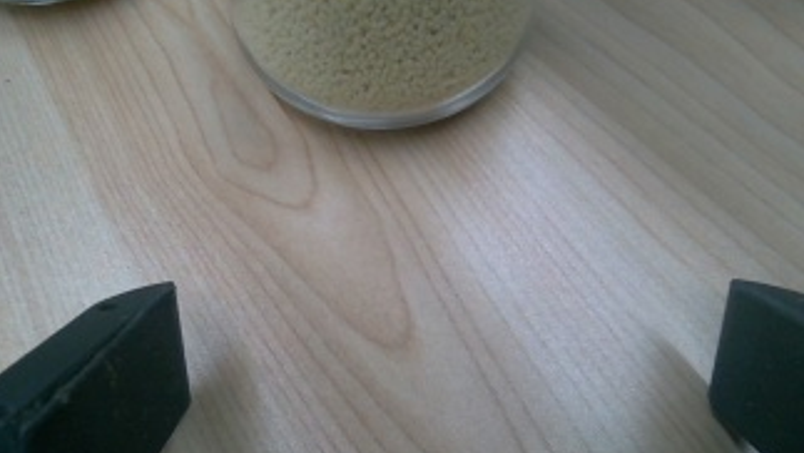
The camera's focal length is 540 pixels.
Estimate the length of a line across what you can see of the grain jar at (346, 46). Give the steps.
Physical size ≈ 4.9 cm
Edges: (242, 46), (518, 46)
Apparent size = 518 − 242 = 276 px
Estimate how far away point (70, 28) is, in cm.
11.8
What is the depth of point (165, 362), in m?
0.065
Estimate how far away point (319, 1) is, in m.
0.078
